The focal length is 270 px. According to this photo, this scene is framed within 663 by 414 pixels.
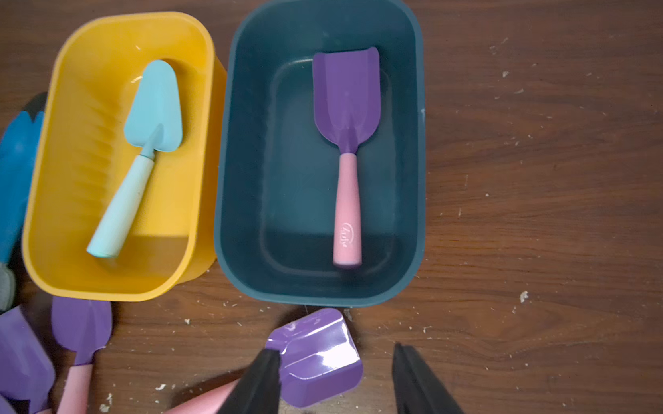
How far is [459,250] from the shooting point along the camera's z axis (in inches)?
10.29

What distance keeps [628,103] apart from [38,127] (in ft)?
2.050

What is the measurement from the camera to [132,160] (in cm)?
29.8

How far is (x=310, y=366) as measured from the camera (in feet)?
0.782

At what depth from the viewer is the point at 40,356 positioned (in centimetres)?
26.4

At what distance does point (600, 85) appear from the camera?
27.6cm

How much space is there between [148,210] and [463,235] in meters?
0.333

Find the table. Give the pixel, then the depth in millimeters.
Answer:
(554, 218), 259 millimeters

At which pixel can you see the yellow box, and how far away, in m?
[65, 203], 0.254 m

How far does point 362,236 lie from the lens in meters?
0.267

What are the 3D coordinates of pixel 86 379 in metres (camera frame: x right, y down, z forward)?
(-0.247, 0.162, 0.261)

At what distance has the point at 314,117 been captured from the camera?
0.276 meters

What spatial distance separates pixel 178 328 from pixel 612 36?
20.68 inches

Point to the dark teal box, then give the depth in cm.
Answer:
[247, 185], 26.3 cm

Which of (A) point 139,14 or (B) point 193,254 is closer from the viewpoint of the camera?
(B) point 193,254

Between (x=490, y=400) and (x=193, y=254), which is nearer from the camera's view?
(x=193, y=254)

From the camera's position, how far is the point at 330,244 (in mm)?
269

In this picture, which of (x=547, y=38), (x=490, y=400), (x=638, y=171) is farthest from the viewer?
(x=547, y=38)

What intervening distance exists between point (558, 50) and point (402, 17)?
180 mm

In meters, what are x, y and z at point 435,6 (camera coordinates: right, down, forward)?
(0.115, -0.208, 0.306)
